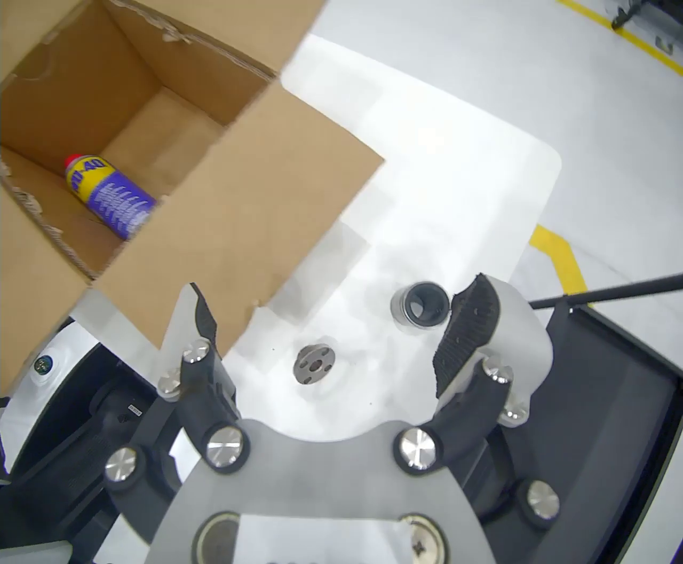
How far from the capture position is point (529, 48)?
114.7 cm

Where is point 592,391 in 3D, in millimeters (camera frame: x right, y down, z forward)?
(566, 256, 504)

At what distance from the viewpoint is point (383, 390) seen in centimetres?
32.8

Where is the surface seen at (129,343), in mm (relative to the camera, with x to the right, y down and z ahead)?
(-291, 99, 350)

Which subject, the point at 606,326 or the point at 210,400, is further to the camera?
the point at 606,326

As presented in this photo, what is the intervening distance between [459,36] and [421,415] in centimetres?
169.7

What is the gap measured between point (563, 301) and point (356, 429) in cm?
54.3

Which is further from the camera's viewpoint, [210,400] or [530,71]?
[530,71]

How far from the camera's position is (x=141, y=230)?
0.660ft

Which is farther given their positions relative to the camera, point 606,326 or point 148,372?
point 606,326

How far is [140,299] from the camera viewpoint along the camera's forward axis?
0.637 ft

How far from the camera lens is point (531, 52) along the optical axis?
1141 millimetres

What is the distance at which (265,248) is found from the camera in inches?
7.63

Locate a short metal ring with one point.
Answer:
(420,306)

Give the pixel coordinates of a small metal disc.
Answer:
(316, 364)

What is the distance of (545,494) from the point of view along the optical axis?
0.058m

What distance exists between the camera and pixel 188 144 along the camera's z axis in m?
0.388

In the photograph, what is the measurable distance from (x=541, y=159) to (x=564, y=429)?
546 mm

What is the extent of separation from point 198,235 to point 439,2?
1.873m

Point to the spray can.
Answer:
(109, 195)
